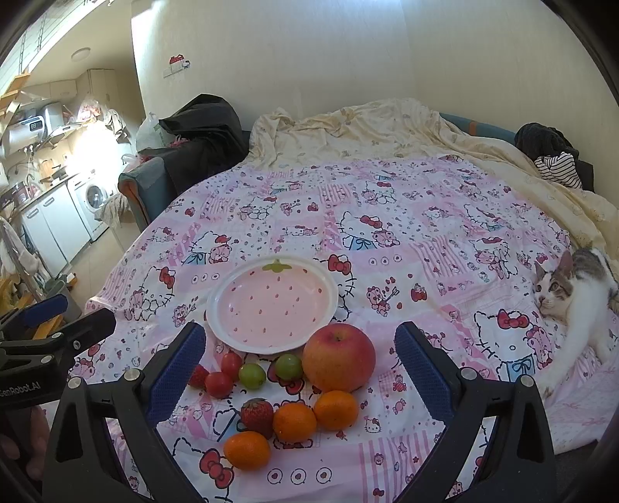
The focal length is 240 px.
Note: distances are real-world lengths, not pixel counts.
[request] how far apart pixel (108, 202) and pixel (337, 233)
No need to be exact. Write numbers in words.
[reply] Ninety-four centimetres
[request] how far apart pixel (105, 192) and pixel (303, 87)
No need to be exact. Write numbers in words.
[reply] Two hundred fifty-three centimetres
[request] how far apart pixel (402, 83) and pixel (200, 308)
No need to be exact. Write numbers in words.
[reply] One hundred eighty-seven centimetres
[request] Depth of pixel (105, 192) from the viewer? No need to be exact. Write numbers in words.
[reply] Two hundred ten centimetres
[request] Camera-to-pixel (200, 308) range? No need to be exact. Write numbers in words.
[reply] Thirty-six centimetres
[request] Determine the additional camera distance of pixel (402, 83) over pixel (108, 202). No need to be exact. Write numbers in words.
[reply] Fifty-three centimetres
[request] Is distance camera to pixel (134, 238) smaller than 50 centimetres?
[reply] No
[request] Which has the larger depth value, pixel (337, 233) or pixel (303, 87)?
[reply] Pixel (303, 87)
